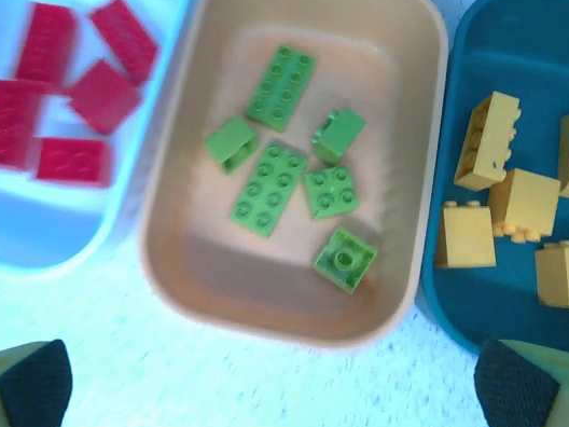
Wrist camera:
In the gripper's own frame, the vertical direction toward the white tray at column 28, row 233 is down.
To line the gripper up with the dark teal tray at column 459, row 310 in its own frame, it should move 13.4 cm right and 12.5 cm down.
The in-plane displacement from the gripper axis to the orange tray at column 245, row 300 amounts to 1.7 cm left and 11.8 cm down.
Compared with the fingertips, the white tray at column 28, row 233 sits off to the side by 17.5 cm left.
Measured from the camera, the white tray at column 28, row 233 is 30.4 cm away.
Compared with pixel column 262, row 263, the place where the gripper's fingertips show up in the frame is lower.
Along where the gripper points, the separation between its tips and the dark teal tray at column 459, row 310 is 16.6 cm.
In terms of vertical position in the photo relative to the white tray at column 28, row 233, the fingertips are further down.
